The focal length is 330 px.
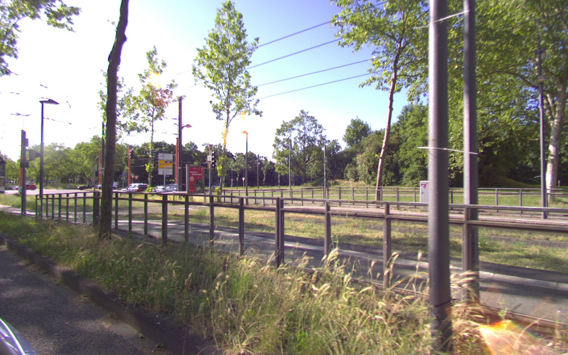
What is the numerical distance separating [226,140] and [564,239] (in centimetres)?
1907

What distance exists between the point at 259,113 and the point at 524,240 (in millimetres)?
18981

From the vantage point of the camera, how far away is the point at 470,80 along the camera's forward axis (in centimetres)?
295

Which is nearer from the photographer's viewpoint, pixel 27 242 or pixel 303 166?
pixel 27 242

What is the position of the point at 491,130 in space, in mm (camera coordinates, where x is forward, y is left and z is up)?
(31882, -19773, 4361)

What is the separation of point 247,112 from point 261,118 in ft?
5.78

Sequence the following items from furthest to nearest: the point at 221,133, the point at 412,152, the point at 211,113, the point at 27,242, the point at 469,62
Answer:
1. the point at 412,152
2. the point at 211,113
3. the point at 221,133
4. the point at 27,242
5. the point at 469,62

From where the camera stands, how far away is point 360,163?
4336 cm

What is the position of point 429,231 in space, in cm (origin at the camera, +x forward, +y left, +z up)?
(978, -425, -155)

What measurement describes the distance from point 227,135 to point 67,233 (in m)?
16.3

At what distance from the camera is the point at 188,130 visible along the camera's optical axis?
27158 millimetres

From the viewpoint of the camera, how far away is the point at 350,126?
62570 millimetres

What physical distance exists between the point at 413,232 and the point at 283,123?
43.2 m

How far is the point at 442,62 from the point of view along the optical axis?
86.4 inches

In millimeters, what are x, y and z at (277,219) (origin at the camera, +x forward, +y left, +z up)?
(13401, 296, -1658)

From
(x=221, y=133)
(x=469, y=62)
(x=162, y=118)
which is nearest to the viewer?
(x=469, y=62)

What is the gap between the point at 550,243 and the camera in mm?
7867

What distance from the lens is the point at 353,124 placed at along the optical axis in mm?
61802

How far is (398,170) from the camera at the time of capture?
128 ft

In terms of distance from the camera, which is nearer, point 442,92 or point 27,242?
point 442,92

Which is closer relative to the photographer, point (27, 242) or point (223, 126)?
point (27, 242)

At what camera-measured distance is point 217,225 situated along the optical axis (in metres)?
11.2

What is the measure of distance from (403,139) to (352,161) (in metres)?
7.53
